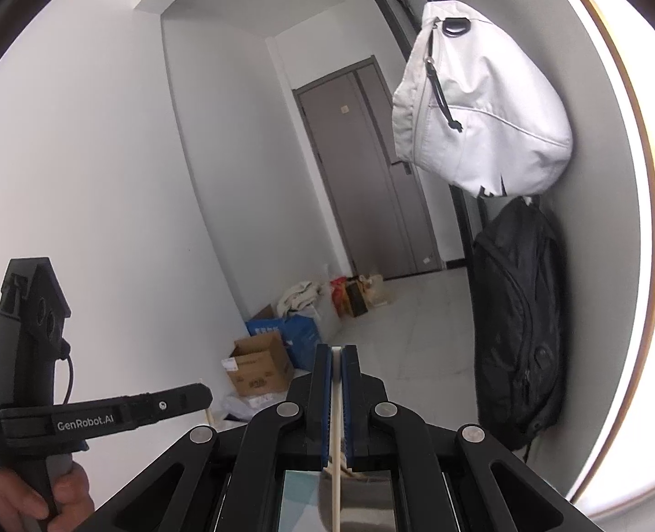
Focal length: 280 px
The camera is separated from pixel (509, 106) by 0.201 m.
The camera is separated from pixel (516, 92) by 0.187 m.
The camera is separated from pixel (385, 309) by 1.938 m.
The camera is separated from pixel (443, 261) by 2.319 m.
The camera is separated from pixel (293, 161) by 2.234 m.
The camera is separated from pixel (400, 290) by 2.180 m.
